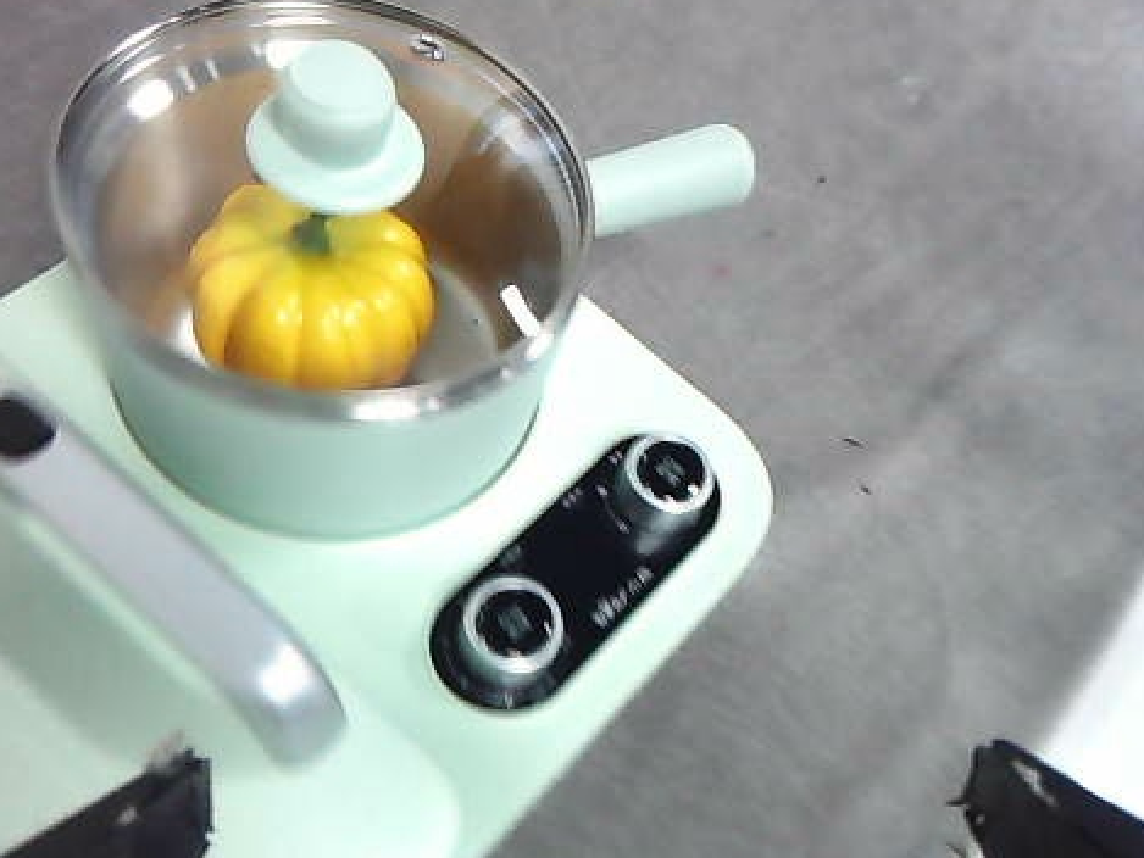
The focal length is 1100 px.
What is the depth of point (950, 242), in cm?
58.7
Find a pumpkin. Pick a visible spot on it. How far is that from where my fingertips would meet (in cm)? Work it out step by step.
Where the fingertips would meet: pixel (603, 781), depth ≈ 12.3 cm
Pumpkin: pixel (308, 301), depth ≈ 35.5 cm
Forward = object depth - fingertip depth = 35.5 - 12.3 = 23.2 cm
Right of the fingertips ≈ -9.2 cm
Down from the fingertips ≈ -9.8 cm
Total distance = sqrt(forward^2 + right^2 + down^2) = sqrt(23.2^2 + (-9.2)^2 + (-9.8)^2) = 26.8 cm
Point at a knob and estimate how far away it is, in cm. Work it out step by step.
Position in the image: (513, 625)
Edges: (509, 576), (509, 688)
Apparent size = 688 - 576 = 112 px
Physical size ≈ 3.7 cm
Distance = focal length * physical size / apparent size = 1100 * 3.7 / 112 = 36.3 cm
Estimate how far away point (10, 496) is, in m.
0.300
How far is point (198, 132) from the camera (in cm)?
34.4
